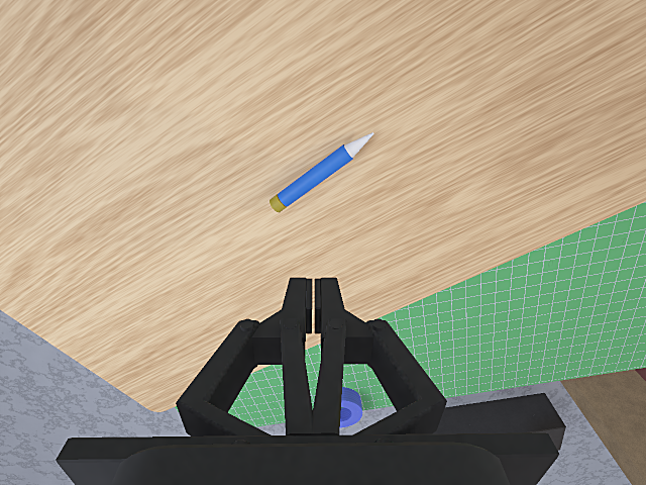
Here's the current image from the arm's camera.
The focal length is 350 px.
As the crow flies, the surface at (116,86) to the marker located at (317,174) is sixteen centimetres.
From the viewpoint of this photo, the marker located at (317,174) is twenty-eight centimetres away.
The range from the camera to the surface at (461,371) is forty-three centimetres.
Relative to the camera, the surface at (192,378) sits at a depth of forty-three centimetres.
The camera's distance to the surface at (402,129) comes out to twenty-seven centimetres.
